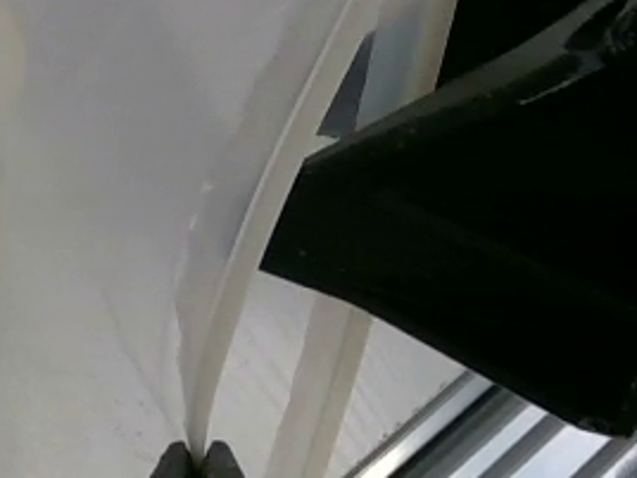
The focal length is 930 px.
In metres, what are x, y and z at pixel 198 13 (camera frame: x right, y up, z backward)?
(-0.041, 0.076, -0.322)

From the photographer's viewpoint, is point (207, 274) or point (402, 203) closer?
point (402, 203)

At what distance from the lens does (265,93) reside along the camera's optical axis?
0.33m

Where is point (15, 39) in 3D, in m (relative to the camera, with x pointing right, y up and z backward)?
(-0.097, 0.064, -0.296)

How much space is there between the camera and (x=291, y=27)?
13.26 inches

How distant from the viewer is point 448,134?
15.8 centimetres

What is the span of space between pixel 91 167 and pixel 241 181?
0.05 meters

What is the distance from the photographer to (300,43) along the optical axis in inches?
13.35

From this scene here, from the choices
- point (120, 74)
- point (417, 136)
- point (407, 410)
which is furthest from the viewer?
point (407, 410)

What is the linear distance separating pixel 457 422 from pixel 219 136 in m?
0.15

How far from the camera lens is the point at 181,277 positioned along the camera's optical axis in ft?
1.04

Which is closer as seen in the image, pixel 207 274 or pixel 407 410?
pixel 207 274

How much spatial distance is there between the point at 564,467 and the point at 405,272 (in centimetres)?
25.2

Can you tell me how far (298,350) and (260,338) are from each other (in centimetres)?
1.6

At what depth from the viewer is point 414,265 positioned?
169 millimetres

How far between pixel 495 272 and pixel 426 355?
0.672 ft

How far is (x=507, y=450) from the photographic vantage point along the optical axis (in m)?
0.38

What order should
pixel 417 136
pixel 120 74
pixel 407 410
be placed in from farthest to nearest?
pixel 407 410 > pixel 120 74 > pixel 417 136

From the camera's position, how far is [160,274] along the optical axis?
1.030 feet

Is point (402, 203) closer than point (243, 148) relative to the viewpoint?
Yes

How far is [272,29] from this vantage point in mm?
334

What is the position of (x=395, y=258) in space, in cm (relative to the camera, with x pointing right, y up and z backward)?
(1.3, -0.4, -17.0)

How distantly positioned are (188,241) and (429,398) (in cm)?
11.6
